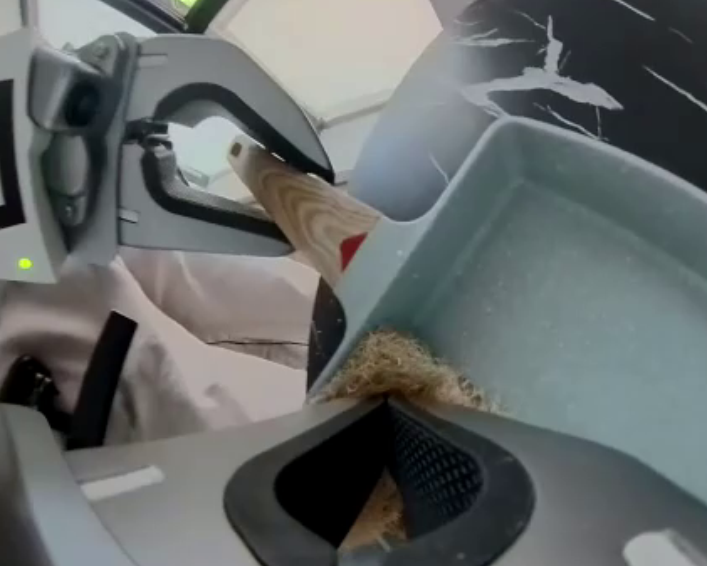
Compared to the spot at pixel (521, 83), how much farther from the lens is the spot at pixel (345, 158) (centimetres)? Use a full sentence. The depth gap between the spot at pixel (521, 83) and the farther spot at pixel (345, 158) is 107.6 cm.
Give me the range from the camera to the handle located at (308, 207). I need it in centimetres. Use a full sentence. From the look of it, the handle located at (308, 207) is 11.5 cm from the camera.
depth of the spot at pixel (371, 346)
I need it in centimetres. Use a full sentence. The depth of the spot at pixel (371, 346) is 11.8 cm.
